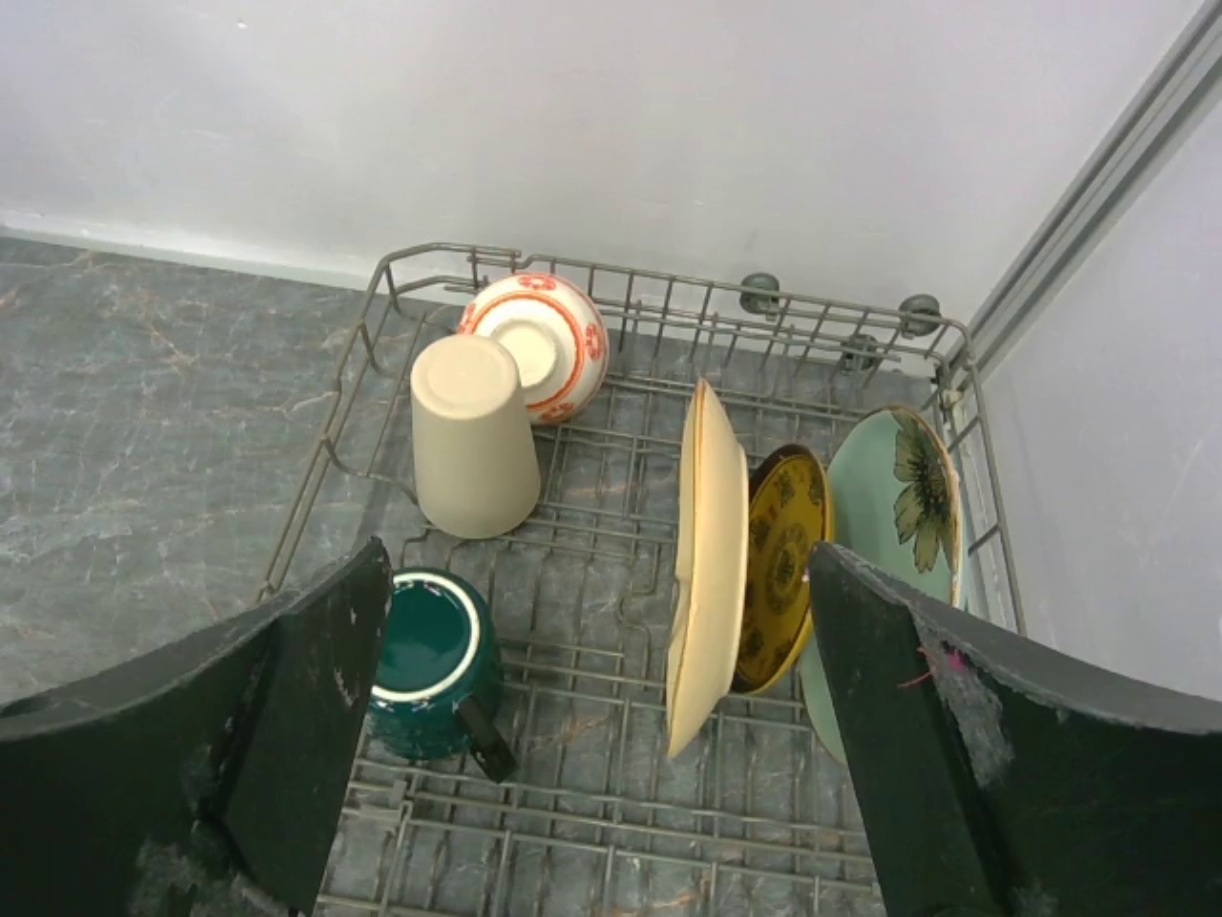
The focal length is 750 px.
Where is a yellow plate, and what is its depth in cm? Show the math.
Location: (791, 514)
Endpoints: (777, 680), (797, 445)
Apparent size = √((797 − 777)² + (680 − 445)²) = 236 px
Physical size ≈ 13.7 cm
Distance = focal length × physical size ÷ apparent size = 750 × 13.7 ÷ 236 = 43.5 cm
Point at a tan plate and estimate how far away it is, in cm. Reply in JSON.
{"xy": [711, 558], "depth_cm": 31.4}
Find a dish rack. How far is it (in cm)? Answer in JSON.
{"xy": [745, 826], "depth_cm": 43.4}
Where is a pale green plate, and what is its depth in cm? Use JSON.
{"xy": [892, 478], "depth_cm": 42.6}
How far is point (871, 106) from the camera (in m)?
0.489
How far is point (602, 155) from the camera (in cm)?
54.0
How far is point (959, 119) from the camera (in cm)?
49.0
